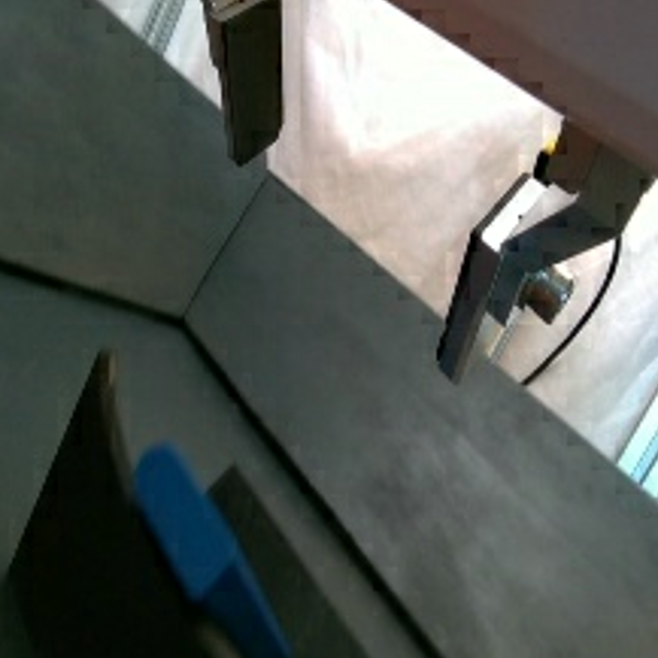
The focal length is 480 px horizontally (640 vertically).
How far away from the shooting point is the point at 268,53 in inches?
5.67

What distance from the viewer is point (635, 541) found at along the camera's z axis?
0.357 meters

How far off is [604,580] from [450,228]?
335 millimetres

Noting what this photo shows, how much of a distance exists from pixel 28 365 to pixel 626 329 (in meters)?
0.524

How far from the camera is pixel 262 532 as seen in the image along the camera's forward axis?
236 mm

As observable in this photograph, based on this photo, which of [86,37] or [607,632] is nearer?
[607,632]

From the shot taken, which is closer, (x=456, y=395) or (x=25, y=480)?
(x=25, y=480)

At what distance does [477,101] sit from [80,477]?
1.808 ft

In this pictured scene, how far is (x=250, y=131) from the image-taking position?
0.490 feet

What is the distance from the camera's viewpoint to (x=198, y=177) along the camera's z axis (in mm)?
507

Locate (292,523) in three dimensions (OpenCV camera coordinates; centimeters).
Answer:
(-2.6, 10.2, 33.4)

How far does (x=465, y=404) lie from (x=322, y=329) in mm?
142

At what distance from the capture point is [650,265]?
0.482m

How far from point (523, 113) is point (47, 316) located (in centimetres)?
51.3

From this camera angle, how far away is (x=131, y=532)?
5.65 inches

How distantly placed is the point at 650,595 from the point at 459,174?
0.379m

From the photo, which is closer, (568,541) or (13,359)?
(13,359)

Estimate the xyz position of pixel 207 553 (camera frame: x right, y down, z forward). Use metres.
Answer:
(-0.033, 0.046, 0.127)

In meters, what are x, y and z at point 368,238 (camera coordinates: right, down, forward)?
(0.052, -0.090, 0.627)

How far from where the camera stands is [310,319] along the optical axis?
469mm

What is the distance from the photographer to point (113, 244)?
40.5 centimetres

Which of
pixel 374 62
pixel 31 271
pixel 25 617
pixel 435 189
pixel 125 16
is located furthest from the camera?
pixel 125 16

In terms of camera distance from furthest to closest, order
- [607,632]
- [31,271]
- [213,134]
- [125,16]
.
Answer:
[125,16] → [213,134] → [31,271] → [607,632]
